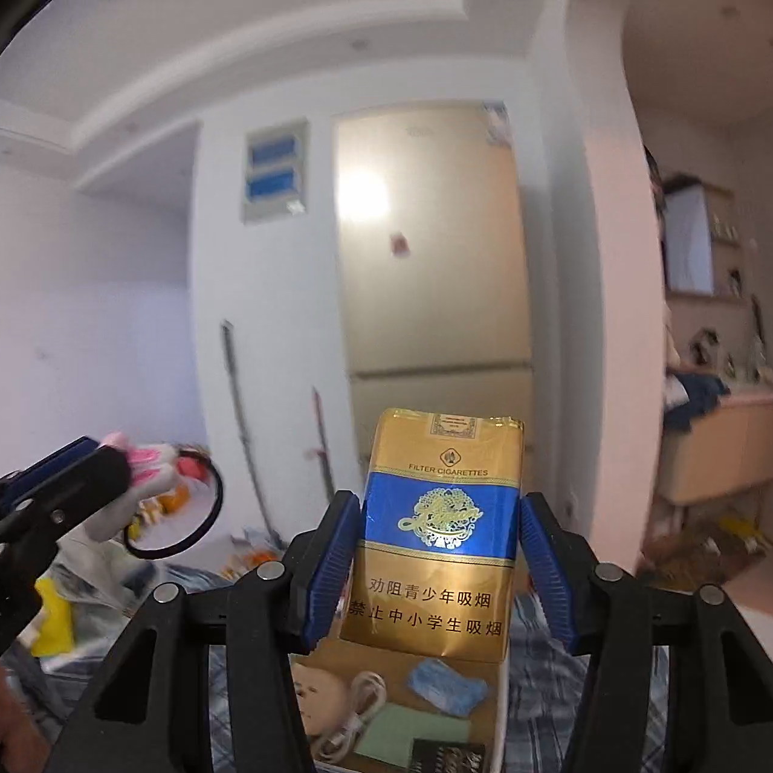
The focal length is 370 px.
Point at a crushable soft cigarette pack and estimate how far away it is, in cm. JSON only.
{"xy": [431, 587], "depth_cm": 10.3}
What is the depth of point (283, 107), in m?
1.279
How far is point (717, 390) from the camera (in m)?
1.042
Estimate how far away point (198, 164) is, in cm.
133.3
